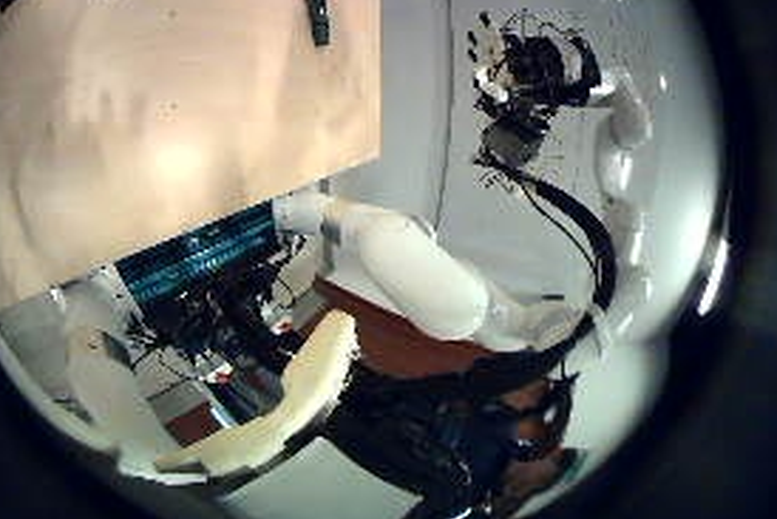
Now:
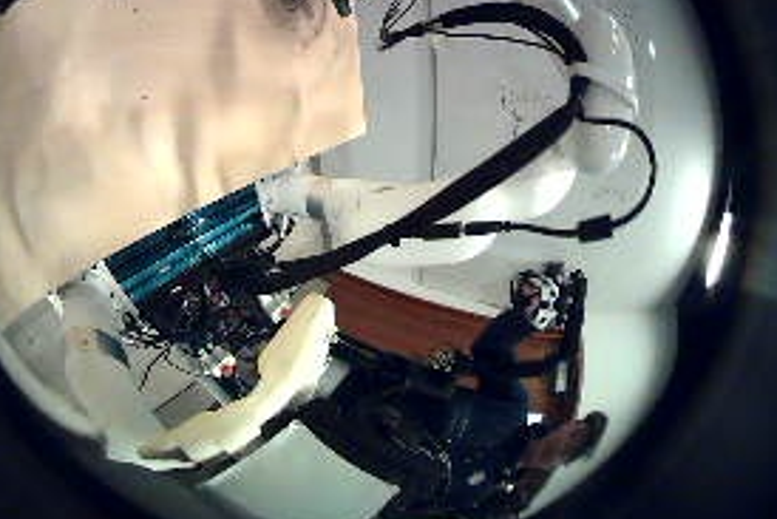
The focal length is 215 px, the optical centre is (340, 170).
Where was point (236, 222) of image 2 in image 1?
[248, 235]
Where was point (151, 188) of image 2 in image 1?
[169, 199]
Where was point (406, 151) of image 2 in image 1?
[417, 175]
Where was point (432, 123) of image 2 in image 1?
[444, 148]
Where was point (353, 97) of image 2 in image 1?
[369, 121]
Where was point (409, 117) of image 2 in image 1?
[422, 141]
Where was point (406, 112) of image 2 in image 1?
[419, 135]
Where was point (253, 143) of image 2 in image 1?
[271, 162]
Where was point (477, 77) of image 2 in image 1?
hidden
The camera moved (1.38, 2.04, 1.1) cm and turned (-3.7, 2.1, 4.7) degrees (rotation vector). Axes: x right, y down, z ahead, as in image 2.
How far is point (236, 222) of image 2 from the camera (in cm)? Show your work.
Match in image 1: (248, 235)
Lens distortion: too large to triangulate
Estimated depth: about 40.7 cm
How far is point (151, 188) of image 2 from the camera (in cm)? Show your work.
Match in image 1: (169, 199)
Lens distortion: too large to triangulate
Estimated depth: about 23.5 cm
